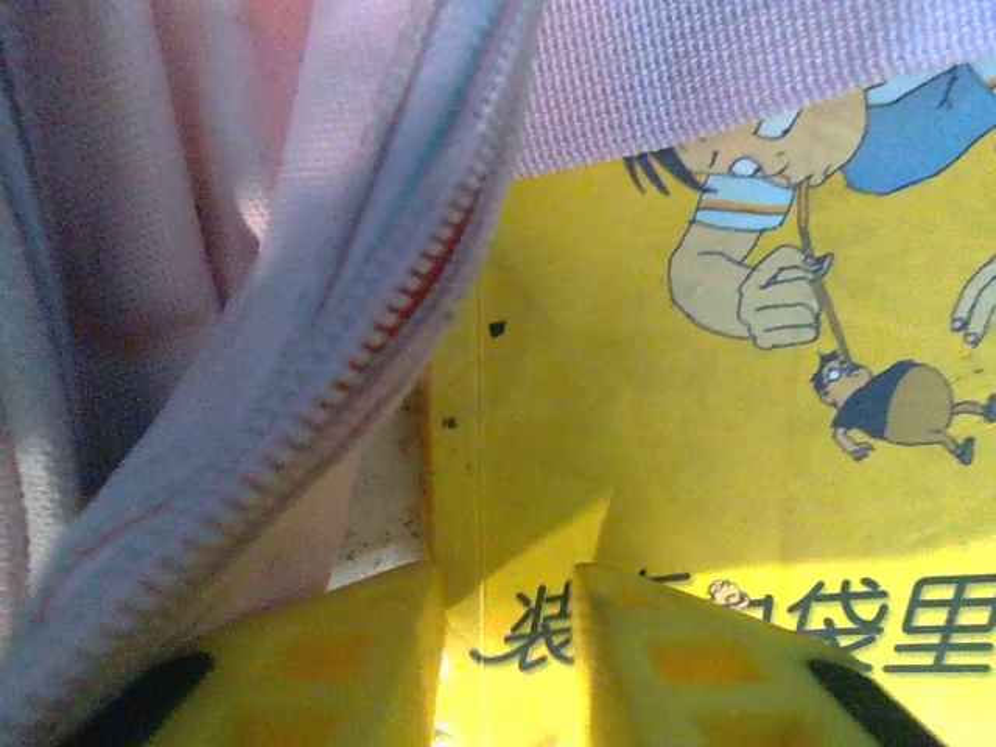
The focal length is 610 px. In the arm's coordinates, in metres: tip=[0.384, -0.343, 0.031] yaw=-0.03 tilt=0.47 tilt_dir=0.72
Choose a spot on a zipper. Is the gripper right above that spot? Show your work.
Zipper: pixel (105, 613)
Spot straight below the gripper: (501, 588)
Offset right in the image ≈ -0.048 m
Offset up in the image ≈ 0.017 m (measured parallel to the ground, though from here the point appears below the landing spot)
Image right, in the arm's axes = (cos(yaw), sin(yaw)) = (cos(-0.03), sin(-0.03)) = (1.000, -0.030)
Image up, in the arm's axes = (-sin(yaw), cos(yaw)) = (0.030, 1.000)
Move = offset right * image right + offset up * image up = -0.048 * (1.000, -0.030) + 0.017 * (0.030, 1.000) = (-0.047, 0.018) m
Goal = tip + move = (0.384, -0.343) + (-0.047, 0.018) = (0.337, -0.325) m
Length of the move = sqrt((-0.047)^2 + 0.018^2) = 0.050 m
Lined up (within 0.02 m)? 0.050 >= 0.02, so no
